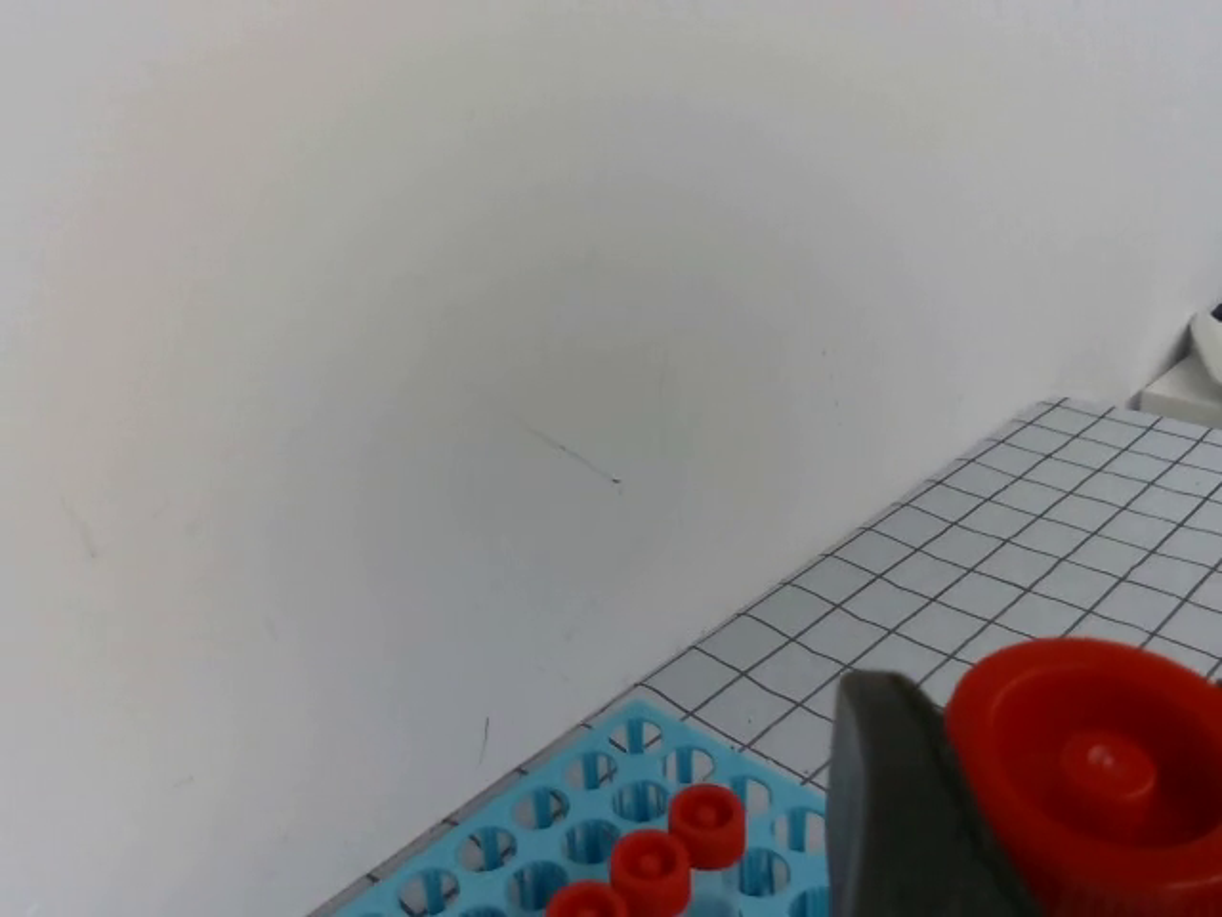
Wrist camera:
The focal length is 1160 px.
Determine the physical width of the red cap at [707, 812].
Approx. 2.9 cm.

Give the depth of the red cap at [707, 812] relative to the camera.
Approx. 46.1 cm.

